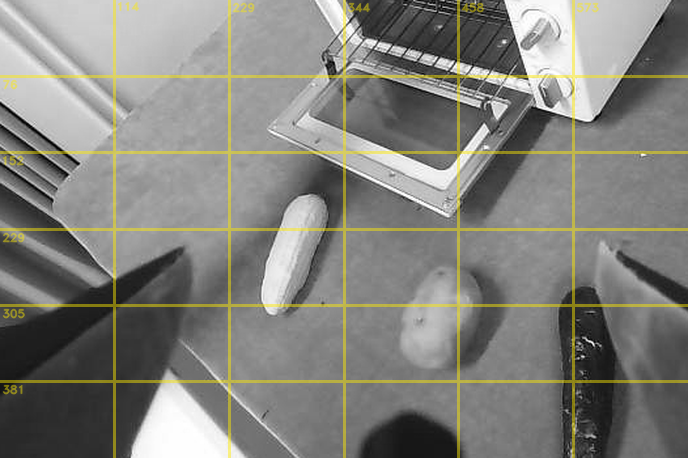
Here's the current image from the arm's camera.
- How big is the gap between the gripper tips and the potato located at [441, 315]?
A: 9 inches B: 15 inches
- B: 15 inches
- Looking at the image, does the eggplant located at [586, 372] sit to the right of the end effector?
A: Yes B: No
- A: Yes
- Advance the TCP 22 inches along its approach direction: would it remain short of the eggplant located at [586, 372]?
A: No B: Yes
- A: No
